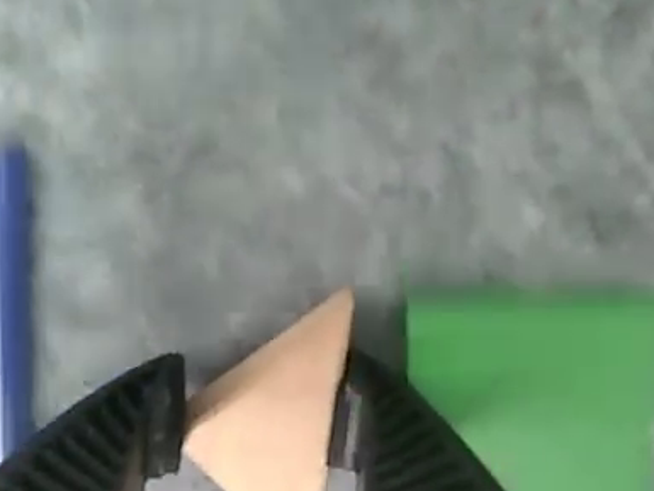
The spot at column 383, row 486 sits 0.096 m from the camera.
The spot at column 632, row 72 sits 0.107 m from the camera.
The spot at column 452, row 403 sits 0.116 m from the camera.
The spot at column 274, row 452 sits 0.113 m from the camera.
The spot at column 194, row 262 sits 0.115 m from the camera.
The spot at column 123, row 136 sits 0.108 m from the camera.
